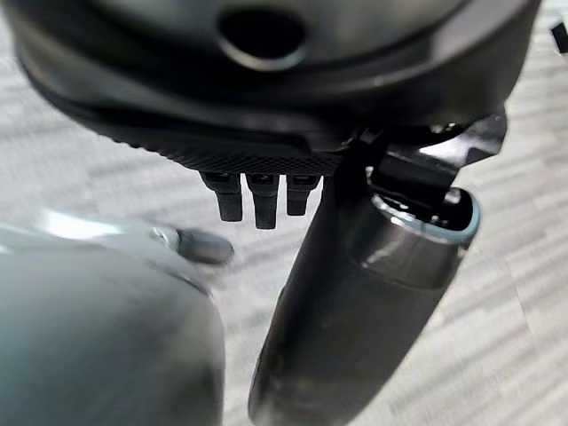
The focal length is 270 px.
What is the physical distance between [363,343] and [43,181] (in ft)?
2.121

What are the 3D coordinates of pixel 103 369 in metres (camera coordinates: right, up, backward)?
(-0.093, -0.071, -0.130)

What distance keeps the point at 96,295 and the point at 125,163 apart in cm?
46.3

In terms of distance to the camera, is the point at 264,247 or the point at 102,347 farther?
the point at 264,247

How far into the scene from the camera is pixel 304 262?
3.23 inches

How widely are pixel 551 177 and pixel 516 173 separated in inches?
5.29

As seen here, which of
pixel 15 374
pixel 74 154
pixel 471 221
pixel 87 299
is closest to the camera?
pixel 471 221

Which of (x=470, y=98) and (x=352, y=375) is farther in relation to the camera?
(x=352, y=375)

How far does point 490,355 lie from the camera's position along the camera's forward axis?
0.733m

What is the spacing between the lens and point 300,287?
3.23 inches

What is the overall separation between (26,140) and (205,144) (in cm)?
64.6

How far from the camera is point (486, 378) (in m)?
0.726

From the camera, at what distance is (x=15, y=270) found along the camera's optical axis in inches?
5.43

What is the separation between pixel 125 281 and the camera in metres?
0.171

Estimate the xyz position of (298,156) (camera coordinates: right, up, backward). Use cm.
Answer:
(0.0, 1.8, -7.5)

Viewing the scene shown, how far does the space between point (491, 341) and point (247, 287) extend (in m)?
0.682

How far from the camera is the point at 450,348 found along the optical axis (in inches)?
27.70

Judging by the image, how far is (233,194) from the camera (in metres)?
0.131

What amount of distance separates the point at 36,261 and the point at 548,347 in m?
1.140

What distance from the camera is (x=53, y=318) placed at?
0.127 m

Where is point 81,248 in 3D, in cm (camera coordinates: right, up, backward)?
(-14.0, -1.7, -17.4)

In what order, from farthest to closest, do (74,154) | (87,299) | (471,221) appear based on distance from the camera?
(74,154), (87,299), (471,221)

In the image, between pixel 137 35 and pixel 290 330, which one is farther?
pixel 290 330
